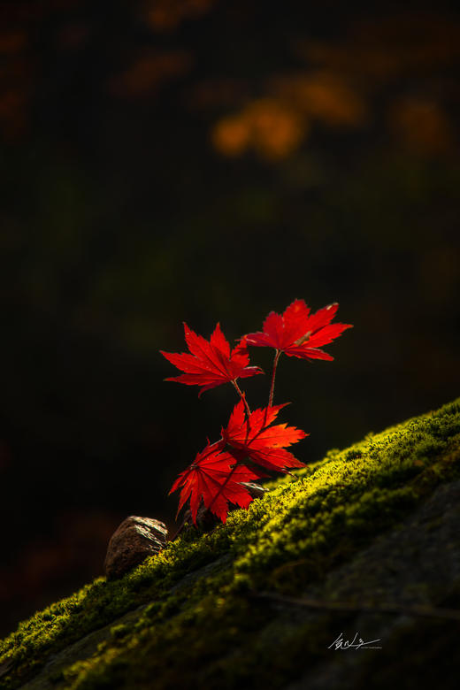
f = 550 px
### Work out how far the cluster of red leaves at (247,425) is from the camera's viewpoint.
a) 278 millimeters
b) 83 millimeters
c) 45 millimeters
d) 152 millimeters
a

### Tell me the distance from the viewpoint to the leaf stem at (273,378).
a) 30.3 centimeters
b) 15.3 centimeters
a

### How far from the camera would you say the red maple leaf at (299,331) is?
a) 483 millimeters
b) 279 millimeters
b

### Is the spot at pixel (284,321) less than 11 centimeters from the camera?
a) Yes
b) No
b

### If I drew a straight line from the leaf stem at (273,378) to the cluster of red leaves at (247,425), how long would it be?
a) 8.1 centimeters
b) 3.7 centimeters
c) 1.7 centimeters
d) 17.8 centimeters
b

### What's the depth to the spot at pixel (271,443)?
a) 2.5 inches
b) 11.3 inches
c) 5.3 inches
b

